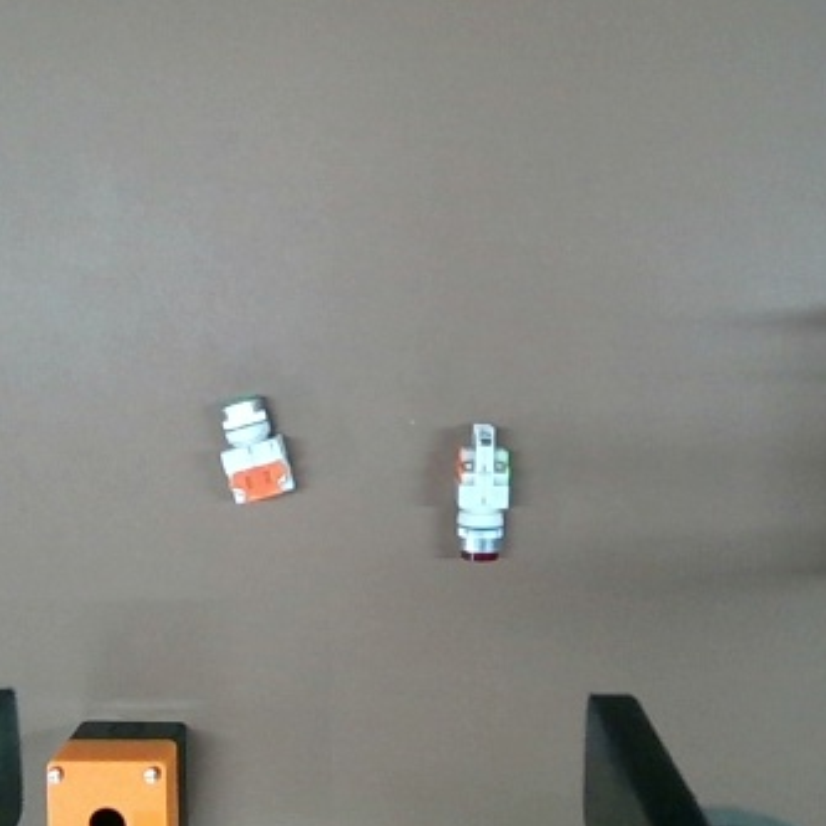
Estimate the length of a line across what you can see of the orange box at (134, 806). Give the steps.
True size ≈ 8.0 cm
Opposite edges: (48, 806), (184, 806)
Size in the image = 184 − 48 = 136 px
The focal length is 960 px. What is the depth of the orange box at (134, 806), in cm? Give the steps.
Depth = focal length × true size ÷ size in the image = 960 × 8.0 ÷ 136 = 56.5 cm
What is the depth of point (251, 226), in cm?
61.3
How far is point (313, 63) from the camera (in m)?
0.61
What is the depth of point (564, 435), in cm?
61.7
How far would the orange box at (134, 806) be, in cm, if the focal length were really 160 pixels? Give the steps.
Depth = focal length × true size ÷ size in the image = 160 × 8.0 ÷ 136 = 9.4 cm
